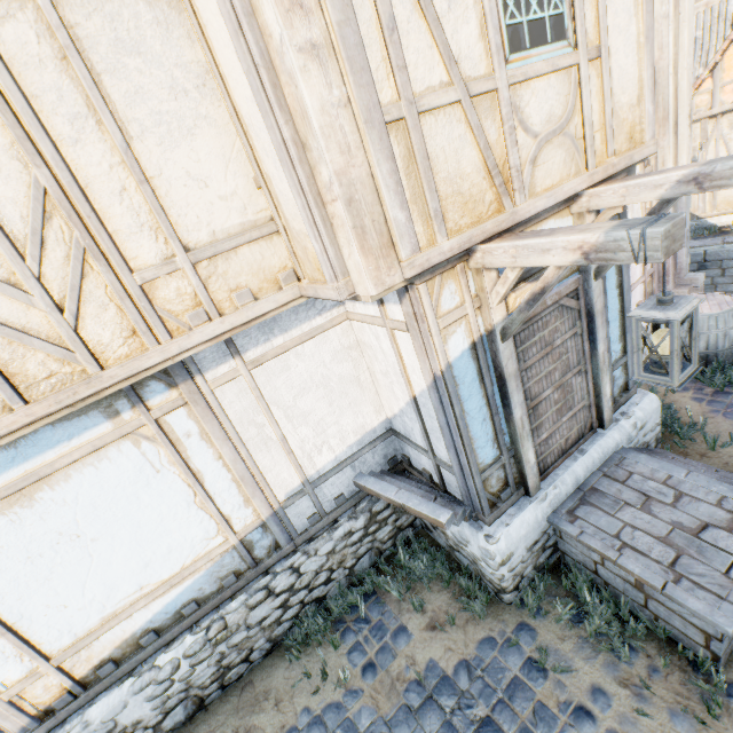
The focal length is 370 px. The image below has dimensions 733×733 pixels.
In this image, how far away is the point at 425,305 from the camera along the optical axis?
10.0 feet

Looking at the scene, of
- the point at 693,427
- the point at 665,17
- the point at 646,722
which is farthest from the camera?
the point at 693,427

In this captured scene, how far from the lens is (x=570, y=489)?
4.37 meters

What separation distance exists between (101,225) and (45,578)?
3.37m

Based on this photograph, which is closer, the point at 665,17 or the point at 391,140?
the point at 391,140

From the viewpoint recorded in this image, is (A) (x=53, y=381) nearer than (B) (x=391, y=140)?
No

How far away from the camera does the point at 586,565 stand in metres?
4.06

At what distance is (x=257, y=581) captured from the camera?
14.9 ft

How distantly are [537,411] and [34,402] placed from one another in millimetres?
4571

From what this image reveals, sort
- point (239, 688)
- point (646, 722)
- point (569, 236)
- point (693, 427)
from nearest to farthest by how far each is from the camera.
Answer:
point (569, 236) → point (646, 722) → point (239, 688) → point (693, 427)

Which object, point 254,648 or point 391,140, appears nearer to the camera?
point 391,140

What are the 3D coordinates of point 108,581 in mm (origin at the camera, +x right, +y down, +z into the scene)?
(-2665, 2216, 3781)

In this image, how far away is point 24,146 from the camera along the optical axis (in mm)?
2395

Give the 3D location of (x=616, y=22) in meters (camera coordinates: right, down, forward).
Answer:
(2.21, -3.04, 3.23)

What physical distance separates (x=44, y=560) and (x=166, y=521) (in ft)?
3.38

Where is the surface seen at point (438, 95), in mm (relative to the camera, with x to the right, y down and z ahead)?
(489, -1849, 2502)

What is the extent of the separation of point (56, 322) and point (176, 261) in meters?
0.94

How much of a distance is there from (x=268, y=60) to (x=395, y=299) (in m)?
1.90

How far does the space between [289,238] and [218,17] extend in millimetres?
1406

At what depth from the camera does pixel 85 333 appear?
2.79 meters

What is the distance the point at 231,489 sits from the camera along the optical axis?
166 inches

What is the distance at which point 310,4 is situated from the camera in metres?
2.04

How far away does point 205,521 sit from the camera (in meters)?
4.15
